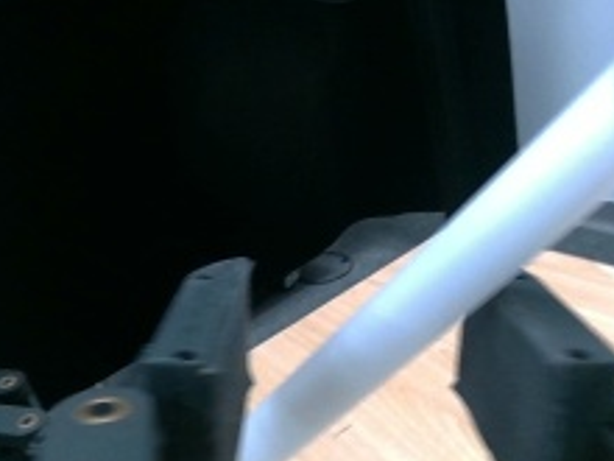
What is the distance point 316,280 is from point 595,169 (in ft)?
5.940

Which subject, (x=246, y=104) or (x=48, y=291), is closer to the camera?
(x=48, y=291)

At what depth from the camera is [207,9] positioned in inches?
58.20

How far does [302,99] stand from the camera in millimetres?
1699

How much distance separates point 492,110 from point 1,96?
4.153ft

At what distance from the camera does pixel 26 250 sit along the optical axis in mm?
1378

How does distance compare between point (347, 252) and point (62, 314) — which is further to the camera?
point (347, 252)

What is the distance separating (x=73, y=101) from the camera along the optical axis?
1.351m

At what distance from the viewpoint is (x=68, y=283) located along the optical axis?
4.786 ft

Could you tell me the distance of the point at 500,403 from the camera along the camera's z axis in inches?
3.24

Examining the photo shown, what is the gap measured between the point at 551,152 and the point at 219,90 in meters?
1.539

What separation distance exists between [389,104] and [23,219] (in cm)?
105.5

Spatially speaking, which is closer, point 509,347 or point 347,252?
point 509,347

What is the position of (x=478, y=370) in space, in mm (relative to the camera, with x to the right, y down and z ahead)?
(26, 21, 89)

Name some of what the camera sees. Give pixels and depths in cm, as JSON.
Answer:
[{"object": "tube", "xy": [495, 227], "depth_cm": 8.4}]

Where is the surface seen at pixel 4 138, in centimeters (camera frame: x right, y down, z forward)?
(-63.6, -19.2, 128.2)

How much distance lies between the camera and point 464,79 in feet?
5.662

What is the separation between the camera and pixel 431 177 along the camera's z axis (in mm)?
1890
